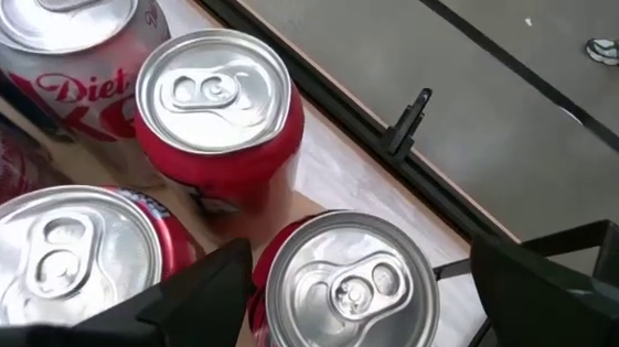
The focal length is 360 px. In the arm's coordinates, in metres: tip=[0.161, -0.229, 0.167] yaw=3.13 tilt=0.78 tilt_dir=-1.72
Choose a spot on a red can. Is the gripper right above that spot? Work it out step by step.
Red can: pixel (344, 289)
Where the gripper would land: (356, 260)
Gap right in the image ≈ -0.004 m
Gap up in the image ≈ -0.009 m
Image right, in the arm's axes = (cos(yaw), sin(yaw)) = (cos(3.13), sin(3.13)) = (-1.000, 0.012)
Image up, in the arm's axes = (-sin(yaw), cos(yaw)) = (-0.012, -1.000)
Move = gap right × image right + gap up × image up = -0.004 × (-1.000, 0.012) + (-0.009) × (-0.012, -1.000) = (0.004, 0.009) m
New position = tip + move = (0.161, -0.229) + (0.004, 0.009) = (0.165, -0.220) m
Distance to move = √(0.004² + 0.009²) = 0.010 m
Lined up (within 0.02 m)? 0.010 < 0.02, so yes
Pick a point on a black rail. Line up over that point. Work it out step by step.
Black rail: pixel (417, 110)
Where the gripper would land: (356, 260)
Gap right in the image ≈ 0.088 m
Gap up in the image ≈ 0.166 m
Image right, in the arm's axes = (cos(yaw), sin(yaw)) = (cos(3.13), sin(3.13)) = (-1.000, 0.012)
Image up, in the arm's axes = (-sin(yaw), cos(yaw)) = (-0.012, -1.000)
Move = gap right × image right + gap up × image up = 0.088 × (-1.000, 0.012) + 0.166 × (-0.012, -1.000) = (-0.090, -0.165) m
New position = tip + move = (0.161, -0.229) + (-0.090, -0.165) = (0.071, -0.394) m
Distance to move = √((-0.090)² + (-0.165)²) = 0.188 m
Lined up before moving (within 0.02 m)? 0.188 ≥ 0.02, so no
